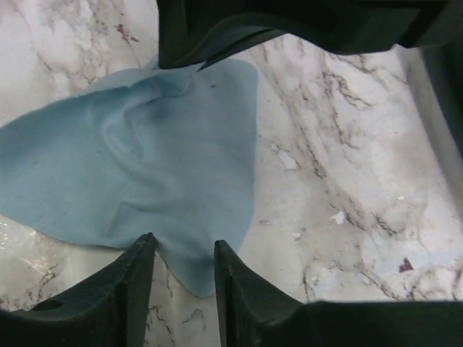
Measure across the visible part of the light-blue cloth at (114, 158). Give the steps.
Actual size ≈ 9.0 cm
Edges: (80, 243), (151, 68)
Apparent size = √((151 - 80)² + (243 - 68)²) = 189 px
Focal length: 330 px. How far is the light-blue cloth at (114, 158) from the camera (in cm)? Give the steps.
Distance from the camera = focal length · actual size / apparent size = 330 · 9.0 / 189 = 15.7 cm
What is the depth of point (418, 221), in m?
0.187
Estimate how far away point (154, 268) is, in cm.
15.2
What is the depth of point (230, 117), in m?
0.178
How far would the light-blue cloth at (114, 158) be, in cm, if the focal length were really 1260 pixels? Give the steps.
Distance from the camera = focal length · actual size / apparent size = 1260 · 9.0 / 189 = 60.0 cm
